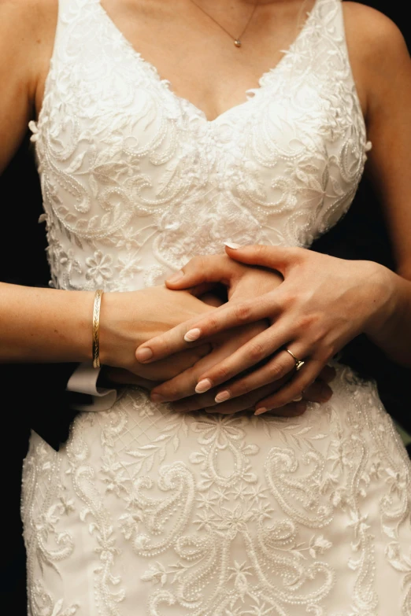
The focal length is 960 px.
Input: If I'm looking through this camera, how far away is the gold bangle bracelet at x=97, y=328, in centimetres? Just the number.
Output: 73.1
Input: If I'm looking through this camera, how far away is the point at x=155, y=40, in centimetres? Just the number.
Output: 82.4
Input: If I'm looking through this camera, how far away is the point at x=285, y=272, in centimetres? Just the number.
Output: 76.0
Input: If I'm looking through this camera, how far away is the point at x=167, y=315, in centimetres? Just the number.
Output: 73.6
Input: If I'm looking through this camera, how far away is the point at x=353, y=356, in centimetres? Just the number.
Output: 85.8
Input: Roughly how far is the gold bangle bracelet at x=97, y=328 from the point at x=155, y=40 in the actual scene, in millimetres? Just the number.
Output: 264
